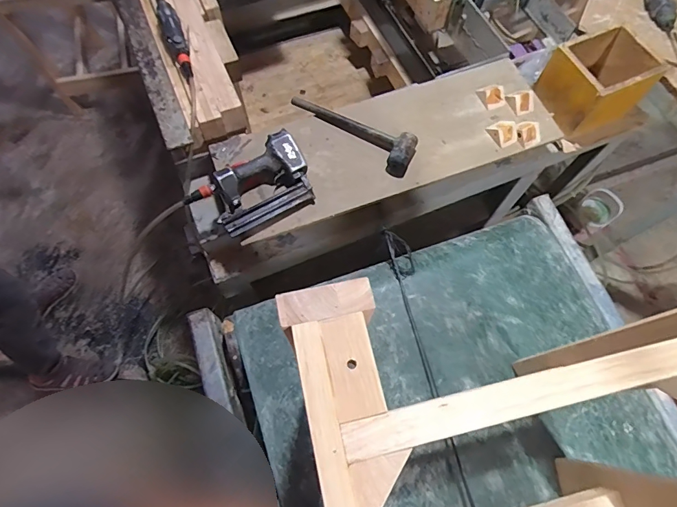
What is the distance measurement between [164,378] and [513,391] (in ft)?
4.460

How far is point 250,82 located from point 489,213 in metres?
1.093

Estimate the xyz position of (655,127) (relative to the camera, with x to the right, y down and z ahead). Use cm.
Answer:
(148.2, -59.1, 191.5)

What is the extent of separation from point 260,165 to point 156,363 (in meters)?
0.902

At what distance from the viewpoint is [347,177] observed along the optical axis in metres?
0.951

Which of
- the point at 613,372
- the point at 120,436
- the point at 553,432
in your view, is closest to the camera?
the point at 613,372

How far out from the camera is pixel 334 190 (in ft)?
3.100

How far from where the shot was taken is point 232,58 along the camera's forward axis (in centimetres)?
106.7

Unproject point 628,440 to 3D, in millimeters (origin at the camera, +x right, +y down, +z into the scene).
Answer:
(590, 381, 835)

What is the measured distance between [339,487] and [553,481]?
706mm

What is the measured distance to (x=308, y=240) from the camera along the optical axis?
94.9 cm

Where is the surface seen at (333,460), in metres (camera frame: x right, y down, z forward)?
(-0.004, 0.153, 0.303)

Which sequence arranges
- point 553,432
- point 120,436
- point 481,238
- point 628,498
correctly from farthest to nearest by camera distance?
point 120,436 → point 481,238 → point 553,432 → point 628,498

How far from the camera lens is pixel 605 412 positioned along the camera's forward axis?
2.838 ft

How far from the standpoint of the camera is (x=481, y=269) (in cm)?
96.1

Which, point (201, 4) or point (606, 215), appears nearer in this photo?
point (201, 4)

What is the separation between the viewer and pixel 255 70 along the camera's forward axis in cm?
168.7

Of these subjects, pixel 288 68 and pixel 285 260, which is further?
pixel 288 68

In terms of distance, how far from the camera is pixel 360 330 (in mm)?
342

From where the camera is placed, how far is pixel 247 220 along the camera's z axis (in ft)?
2.844

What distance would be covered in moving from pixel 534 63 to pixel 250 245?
89.6 centimetres

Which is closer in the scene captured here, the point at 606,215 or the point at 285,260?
the point at 285,260

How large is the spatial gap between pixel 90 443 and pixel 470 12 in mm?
1894
